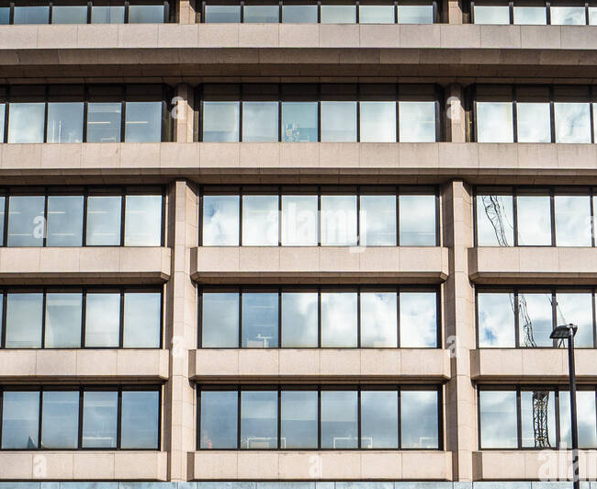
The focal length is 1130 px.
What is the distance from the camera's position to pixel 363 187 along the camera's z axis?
3956 cm

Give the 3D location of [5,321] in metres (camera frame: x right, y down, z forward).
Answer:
(-10.05, 2.63, 38.96)

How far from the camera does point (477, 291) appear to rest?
128ft

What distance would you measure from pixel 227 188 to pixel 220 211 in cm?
84

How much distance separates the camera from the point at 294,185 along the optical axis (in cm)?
3966

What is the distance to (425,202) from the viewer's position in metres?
39.5

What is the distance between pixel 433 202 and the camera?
39506mm

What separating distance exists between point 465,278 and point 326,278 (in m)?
4.71

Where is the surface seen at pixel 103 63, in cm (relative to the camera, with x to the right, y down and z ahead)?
(-670, -619, 3918)

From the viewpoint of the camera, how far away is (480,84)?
40204 mm

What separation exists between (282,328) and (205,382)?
10.4 ft

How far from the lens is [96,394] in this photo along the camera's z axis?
38.3 meters

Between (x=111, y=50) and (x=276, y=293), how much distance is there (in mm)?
9999

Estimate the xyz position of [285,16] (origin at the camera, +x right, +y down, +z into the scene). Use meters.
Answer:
(-0.47, -8.10, 40.47)

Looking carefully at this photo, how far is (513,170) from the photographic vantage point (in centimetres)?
3868

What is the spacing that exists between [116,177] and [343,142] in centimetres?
793

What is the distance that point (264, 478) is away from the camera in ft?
121

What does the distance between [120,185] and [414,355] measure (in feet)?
38.7
